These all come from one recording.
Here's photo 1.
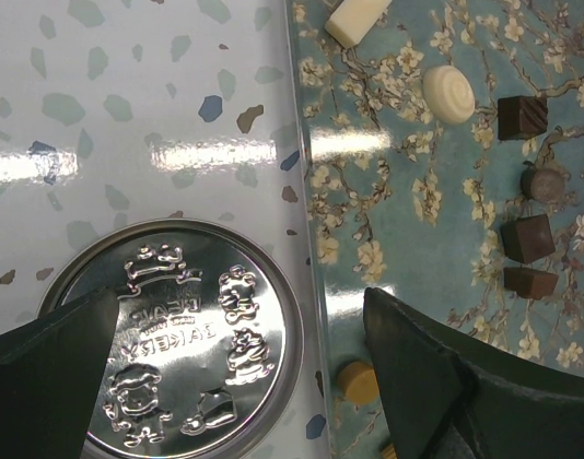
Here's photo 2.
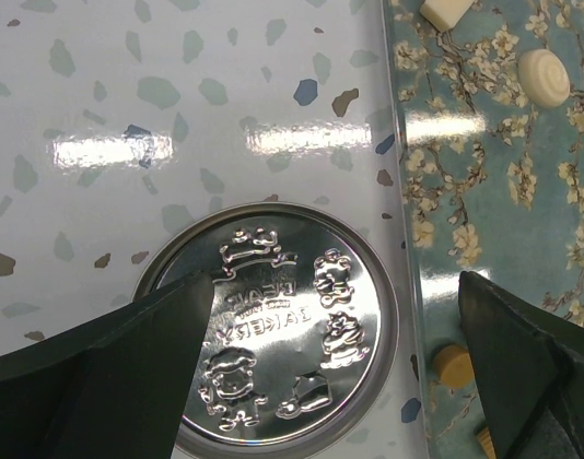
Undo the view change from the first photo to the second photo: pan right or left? Right
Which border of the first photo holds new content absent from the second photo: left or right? Right
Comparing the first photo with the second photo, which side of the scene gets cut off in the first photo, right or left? Left
